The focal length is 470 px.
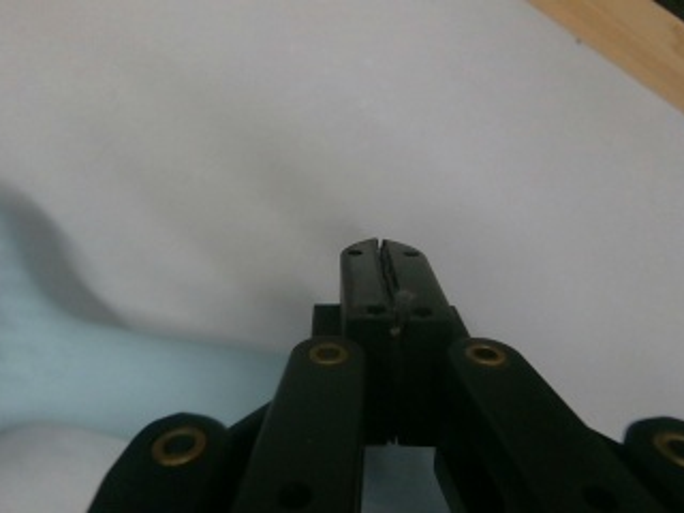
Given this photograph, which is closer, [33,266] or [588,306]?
[33,266]

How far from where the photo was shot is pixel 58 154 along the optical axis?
123mm

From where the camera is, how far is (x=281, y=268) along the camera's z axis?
12.5 cm

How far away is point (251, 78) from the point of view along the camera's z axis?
147 mm

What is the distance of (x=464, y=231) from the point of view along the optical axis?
14.2cm

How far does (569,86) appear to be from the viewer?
178 millimetres

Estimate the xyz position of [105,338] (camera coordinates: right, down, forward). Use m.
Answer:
(-0.056, 0.019, 0.108)

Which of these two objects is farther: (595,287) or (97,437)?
(595,287)

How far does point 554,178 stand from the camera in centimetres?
15.8

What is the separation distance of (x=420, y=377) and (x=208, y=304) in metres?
0.064

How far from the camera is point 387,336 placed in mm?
72

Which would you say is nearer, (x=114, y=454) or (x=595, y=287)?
(x=114, y=454)

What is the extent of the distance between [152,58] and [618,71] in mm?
177

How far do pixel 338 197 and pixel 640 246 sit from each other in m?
0.102

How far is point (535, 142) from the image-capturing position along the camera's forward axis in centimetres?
16.3

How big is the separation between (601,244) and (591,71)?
0.258 ft

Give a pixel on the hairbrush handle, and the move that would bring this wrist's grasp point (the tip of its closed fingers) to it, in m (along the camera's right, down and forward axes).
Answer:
(92, 370), offset (-0.064, 0.020, -0.008)

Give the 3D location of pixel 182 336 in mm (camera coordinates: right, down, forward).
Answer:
(-39, 20, 112)
